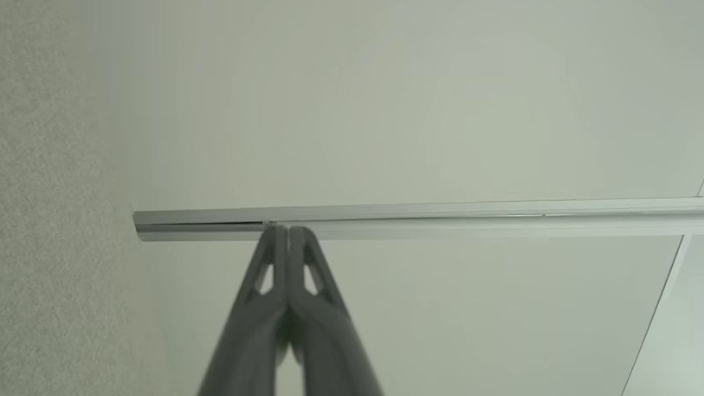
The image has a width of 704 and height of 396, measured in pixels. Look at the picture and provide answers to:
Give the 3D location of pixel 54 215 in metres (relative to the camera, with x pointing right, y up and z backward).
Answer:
(-0.191, -0.011, -0.254)

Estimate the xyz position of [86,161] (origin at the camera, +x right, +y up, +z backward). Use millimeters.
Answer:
(-204, 29, -306)

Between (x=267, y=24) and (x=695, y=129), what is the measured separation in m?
0.736

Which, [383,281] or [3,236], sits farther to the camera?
[383,281]

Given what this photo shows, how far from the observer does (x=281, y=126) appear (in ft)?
2.251

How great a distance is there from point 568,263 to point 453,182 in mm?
307

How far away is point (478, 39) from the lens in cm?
66.6

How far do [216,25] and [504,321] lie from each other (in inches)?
30.94

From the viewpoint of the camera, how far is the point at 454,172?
76.0cm

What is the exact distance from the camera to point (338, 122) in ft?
2.281

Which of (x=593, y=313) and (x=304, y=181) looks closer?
(x=304, y=181)

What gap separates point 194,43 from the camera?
24.24 inches

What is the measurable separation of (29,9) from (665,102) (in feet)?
2.866

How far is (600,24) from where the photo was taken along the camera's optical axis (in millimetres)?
680

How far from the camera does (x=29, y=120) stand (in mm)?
233

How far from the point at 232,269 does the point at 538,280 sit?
59.9cm

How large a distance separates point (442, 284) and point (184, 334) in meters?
0.533

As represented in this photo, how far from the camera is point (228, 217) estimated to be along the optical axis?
743 mm

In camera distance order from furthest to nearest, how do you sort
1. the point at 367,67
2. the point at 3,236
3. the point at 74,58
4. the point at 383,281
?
the point at 383,281, the point at 367,67, the point at 74,58, the point at 3,236

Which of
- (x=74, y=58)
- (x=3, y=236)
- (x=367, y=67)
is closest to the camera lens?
(x=3, y=236)

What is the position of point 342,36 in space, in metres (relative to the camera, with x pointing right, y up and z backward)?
(-0.014, 0.241, -0.640)

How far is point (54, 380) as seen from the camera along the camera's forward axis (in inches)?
9.42

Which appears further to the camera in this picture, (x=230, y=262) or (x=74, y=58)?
(x=230, y=262)
